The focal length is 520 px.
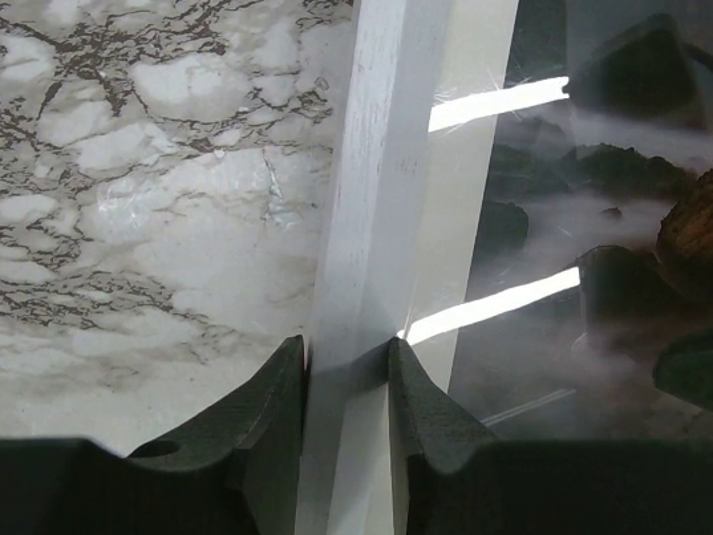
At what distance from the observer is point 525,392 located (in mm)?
184

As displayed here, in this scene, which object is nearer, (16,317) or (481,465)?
(481,465)

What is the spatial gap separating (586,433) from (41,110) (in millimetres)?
226

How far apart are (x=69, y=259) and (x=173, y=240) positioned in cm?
3.9

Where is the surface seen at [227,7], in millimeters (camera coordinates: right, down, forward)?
(-44, -89, 180)

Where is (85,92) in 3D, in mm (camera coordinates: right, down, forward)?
(-94, -61, 184)

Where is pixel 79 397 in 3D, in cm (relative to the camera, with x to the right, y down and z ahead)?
(-10.7, 5.0, 20.0)

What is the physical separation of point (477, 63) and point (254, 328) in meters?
0.121

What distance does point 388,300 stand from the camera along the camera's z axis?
0.149 m

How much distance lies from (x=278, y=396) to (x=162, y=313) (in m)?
0.112

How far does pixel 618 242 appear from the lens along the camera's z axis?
6.99 inches

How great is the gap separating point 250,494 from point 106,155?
0.153 m

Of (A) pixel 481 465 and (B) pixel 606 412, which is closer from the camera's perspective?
(A) pixel 481 465

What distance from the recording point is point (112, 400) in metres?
0.200

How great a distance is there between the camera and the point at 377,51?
0.138 metres

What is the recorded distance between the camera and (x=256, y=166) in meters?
0.188

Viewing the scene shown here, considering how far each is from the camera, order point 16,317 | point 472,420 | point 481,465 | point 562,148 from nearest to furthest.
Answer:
point 481,465
point 472,420
point 562,148
point 16,317

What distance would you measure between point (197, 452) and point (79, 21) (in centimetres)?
17.1

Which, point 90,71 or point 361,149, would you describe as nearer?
point 361,149

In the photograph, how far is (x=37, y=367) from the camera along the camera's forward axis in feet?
0.650

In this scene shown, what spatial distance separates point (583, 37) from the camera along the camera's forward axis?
0.553 feet

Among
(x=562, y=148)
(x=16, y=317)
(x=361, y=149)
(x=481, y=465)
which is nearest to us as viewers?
(x=481, y=465)

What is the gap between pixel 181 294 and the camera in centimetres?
19.5
